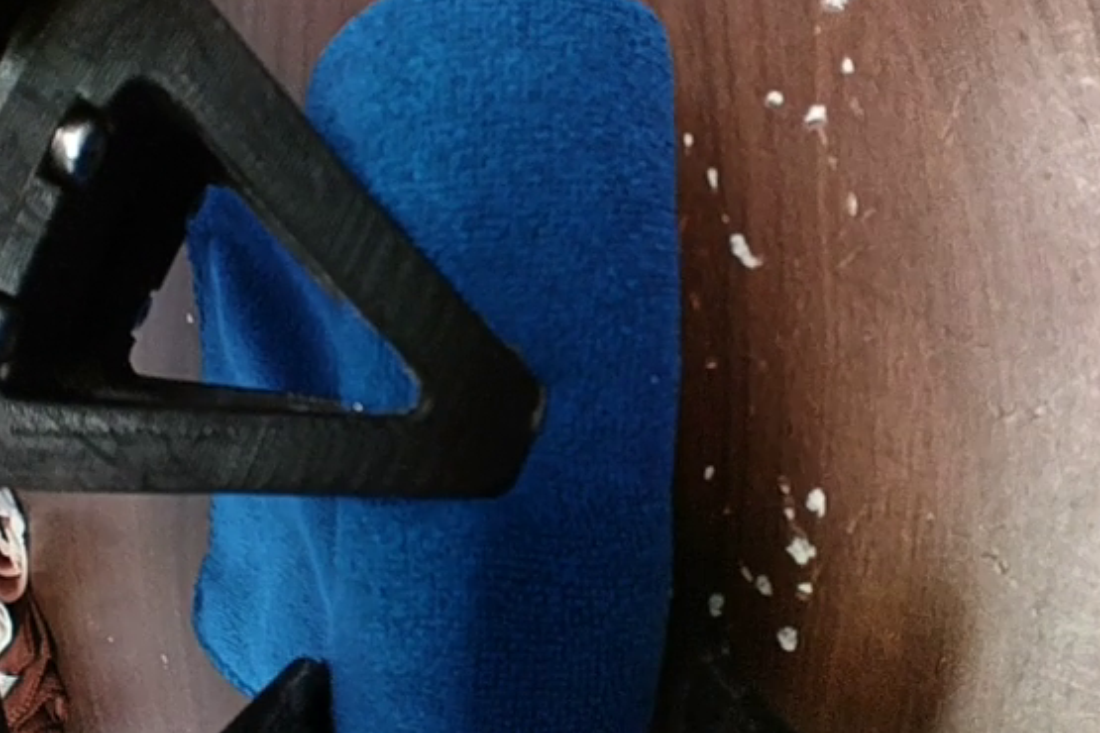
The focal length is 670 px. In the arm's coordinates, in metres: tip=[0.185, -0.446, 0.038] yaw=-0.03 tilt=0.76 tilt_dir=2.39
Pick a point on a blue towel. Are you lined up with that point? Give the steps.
Blue towel: at (498, 107)
Going straight down, the gripper lands at: (508, 696)
Offset right in the picture: about 0.012 m
Offset up in the picture: about 0.080 m
Picture right, in the arm's axes = (cos(yaw), sin(yaw)) = (cos(-0.03), sin(-0.03)) = (1.000, -0.030)
Picture up, in the arm's axes = (-sin(yaw), cos(yaw)) = (0.030, 1.000)
Move = offset right * picture right + offset up * picture up = 0.012 * (1.000, -0.030) + 0.080 * (0.030, 1.000) = (0.014, 0.080) m
Goal = tip + move = (0.185, -0.446) + (0.014, 0.080) = (0.199, -0.366) m
Distance to move = sqrt(0.014^2 + 0.080^2) = 0.081 m
Lined up (within 0.02 m)? 0.081 >= 0.02, so no
